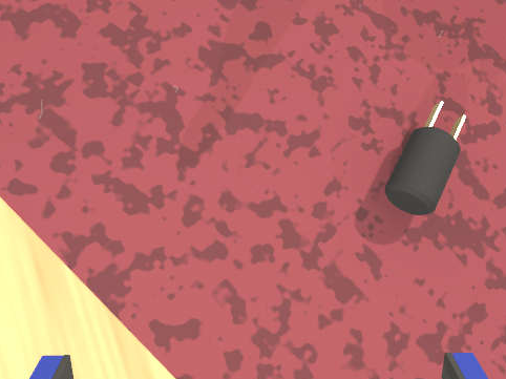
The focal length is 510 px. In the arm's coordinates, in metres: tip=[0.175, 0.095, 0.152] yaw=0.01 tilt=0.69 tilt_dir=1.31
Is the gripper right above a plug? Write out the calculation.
Plug: pixel (424, 167)
Going straight down, the gripper lands at: (224, 358)
Offset right in the image ≈ 0.083 m
Offset up in the image ≈ 0.077 m
Image right, in the arm's axes = (cos(yaw), sin(yaw)) = (cos(0.01), sin(0.01)) = (1.000, 0.010)
Image up, in the arm's axes = (-sin(yaw), cos(yaw)) = (-0.010, 1.000)
Move = offset right × image right + offset up × image up = 0.083 × (1.000, 0.010) + 0.077 × (-0.010, 1.000) = (0.082, 0.078) m
New position = tip + move = (0.175, 0.095) + (0.082, 0.078) = (0.257, 0.173) m
Length of the move = √(0.082² + 0.078²) = 0.113 m
Lined up (within 0.02 m)? 0.113 ≥ 0.02, so no
